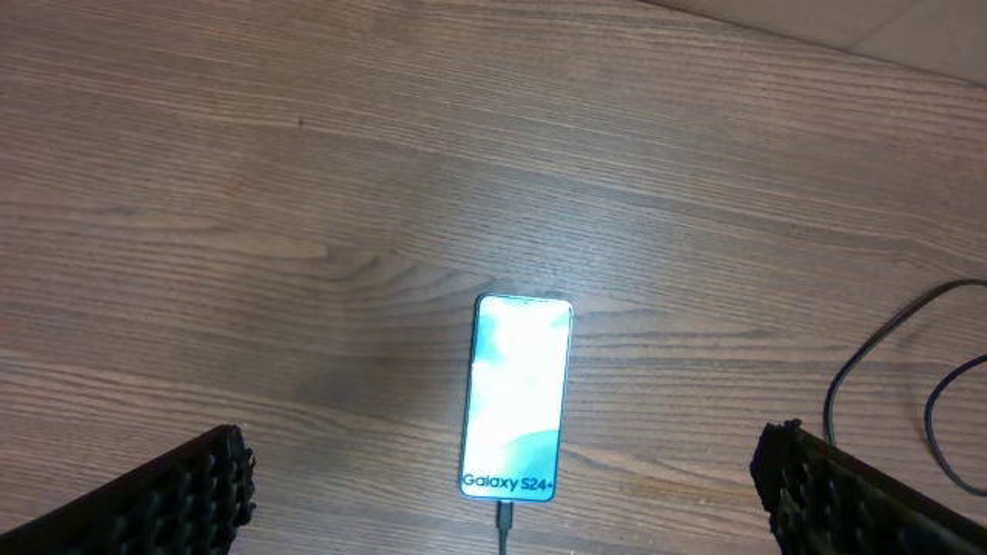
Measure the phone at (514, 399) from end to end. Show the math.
True size ≈ 15.8 cm
Opposite edges: (505, 500), (525, 298)
Apparent size = sqrt((525 - 505)^2 + (500 - 298)^2) = 203 px
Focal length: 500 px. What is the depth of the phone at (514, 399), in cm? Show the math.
Depth = focal length * true size / apparent size = 500 * 15.8 / 203 = 38.9 cm
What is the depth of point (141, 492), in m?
0.068
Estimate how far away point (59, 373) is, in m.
0.367
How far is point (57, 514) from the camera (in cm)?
6.3
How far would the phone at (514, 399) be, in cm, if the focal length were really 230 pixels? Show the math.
Depth = focal length * true size / apparent size = 230 * 15.8 / 203 = 17.9 cm
